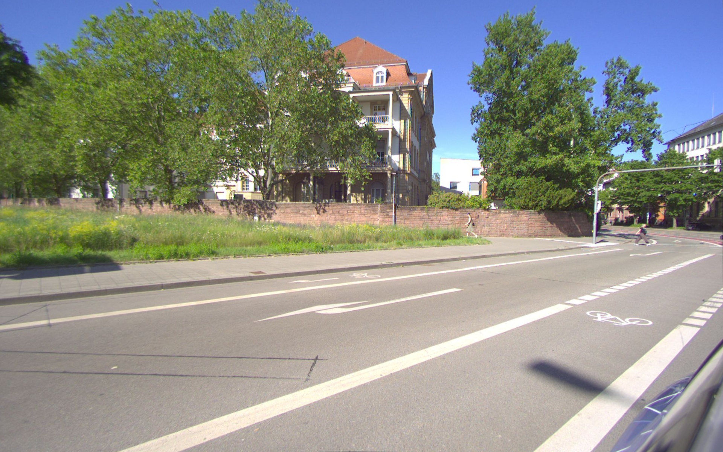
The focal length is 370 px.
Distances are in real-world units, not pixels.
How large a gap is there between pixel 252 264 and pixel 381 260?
4.34 metres

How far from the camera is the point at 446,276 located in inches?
407

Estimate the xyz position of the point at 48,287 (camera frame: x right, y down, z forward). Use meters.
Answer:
(-5.95, 1.22, 7.20)

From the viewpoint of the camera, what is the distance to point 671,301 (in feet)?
23.7

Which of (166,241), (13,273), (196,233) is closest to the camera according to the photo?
(13,273)

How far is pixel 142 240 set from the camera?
12.0m

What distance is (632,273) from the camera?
1140 cm

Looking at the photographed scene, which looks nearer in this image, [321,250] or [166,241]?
[166,241]

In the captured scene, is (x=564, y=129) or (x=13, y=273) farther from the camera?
(x=564, y=129)

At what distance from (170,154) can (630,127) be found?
37.0 m

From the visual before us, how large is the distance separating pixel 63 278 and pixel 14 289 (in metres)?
1.08

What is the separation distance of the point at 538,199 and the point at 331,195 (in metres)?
23.3

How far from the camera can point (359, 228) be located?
60.4ft

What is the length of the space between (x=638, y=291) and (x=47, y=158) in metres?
45.7

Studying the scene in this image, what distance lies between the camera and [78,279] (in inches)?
314

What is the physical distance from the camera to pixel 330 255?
13560 millimetres

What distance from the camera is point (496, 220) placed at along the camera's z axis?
30.7m

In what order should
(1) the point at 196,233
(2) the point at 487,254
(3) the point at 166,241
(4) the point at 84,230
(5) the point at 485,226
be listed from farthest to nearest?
(5) the point at 485,226, (2) the point at 487,254, (1) the point at 196,233, (3) the point at 166,241, (4) the point at 84,230

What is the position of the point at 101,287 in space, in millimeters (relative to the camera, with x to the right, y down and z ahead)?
(-4995, 1249, 7332)

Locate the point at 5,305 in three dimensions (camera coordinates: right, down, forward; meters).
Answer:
(-5.99, 1.37, 6.38)

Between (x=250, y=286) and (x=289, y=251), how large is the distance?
5.01 m

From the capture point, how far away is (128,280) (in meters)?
8.05

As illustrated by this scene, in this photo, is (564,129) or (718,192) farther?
(718,192)
